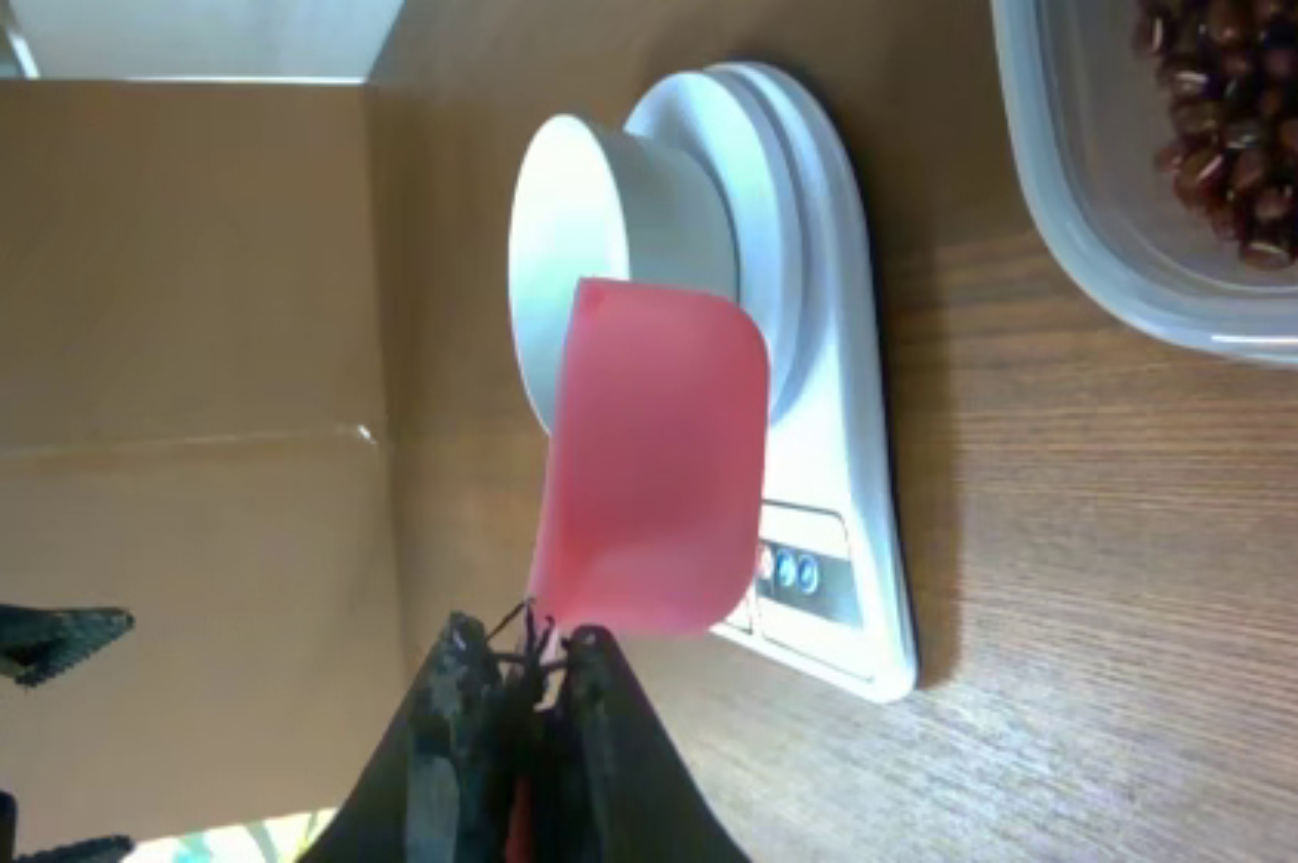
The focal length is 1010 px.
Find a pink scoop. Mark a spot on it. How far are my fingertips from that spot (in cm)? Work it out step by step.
Where the fingertips would meet: at (544, 674), depth ~ 9.5 cm
Pink scoop: at (649, 534), depth ~ 10.6 cm
Ahead = object depth - fingertip depth = 10.6 - 9.5 = 1.1 cm
Right of the fingertips ~ 1.1 cm
Down from the fingertips ~ -1.1 cm
Distance = sqrt(ahead**2 + right**2 + down**2) = sqrt(1.1**2 + 1.1**2 + (-1.1)**2) = 1.9 cm
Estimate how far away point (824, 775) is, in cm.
36.8
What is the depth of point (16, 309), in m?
1.057
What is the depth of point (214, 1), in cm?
96.1
